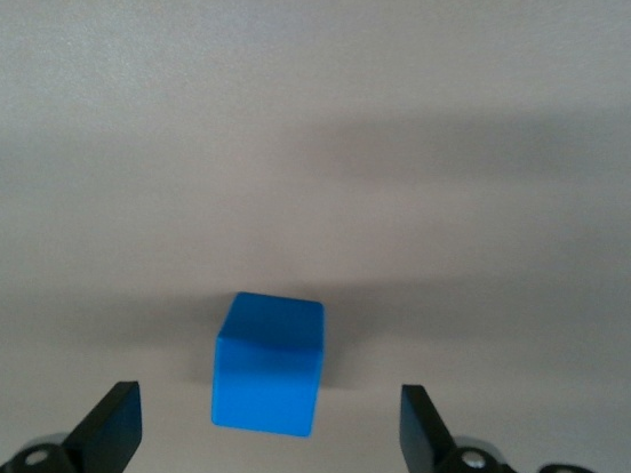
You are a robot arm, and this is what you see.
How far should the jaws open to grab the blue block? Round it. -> Around 2in.
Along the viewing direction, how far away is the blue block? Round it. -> Around 8in.
